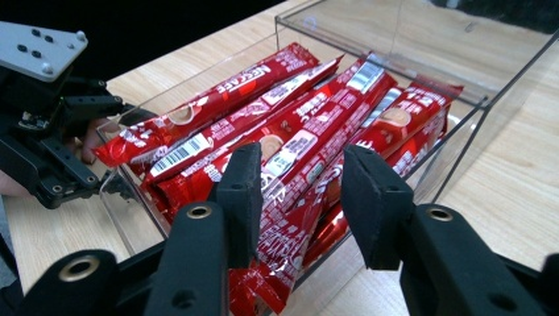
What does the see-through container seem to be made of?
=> Clear plastic or acrylic
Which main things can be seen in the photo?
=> Red wrapped snack packets, a clear box, black gripper parts, a wood-look table
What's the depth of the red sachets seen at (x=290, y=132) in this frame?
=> 145 millimeters
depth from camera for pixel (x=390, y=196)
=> 70 millimeters
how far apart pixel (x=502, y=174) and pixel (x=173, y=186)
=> 261 millimeters
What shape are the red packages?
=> Long and narrow, like sticks
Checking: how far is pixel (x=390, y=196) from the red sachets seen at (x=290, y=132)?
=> 81 millimeters
